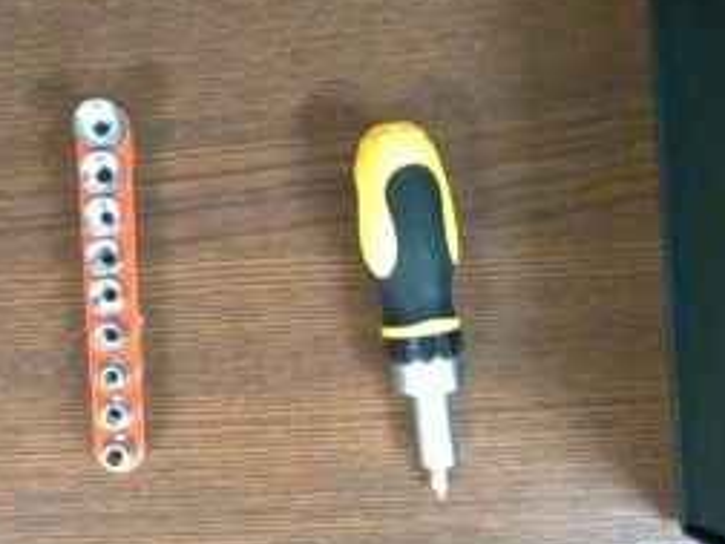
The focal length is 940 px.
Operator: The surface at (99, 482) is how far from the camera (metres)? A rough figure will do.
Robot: 0.30 metres.
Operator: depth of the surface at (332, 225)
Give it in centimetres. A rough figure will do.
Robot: 32 centimetres.
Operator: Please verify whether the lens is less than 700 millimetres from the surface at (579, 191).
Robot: Yes.
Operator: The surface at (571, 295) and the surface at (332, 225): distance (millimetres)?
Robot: 82 millimetres.
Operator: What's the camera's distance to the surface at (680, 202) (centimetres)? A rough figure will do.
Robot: 32 centimetres.
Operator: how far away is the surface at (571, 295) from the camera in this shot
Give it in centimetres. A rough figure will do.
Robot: 33 centimetres.
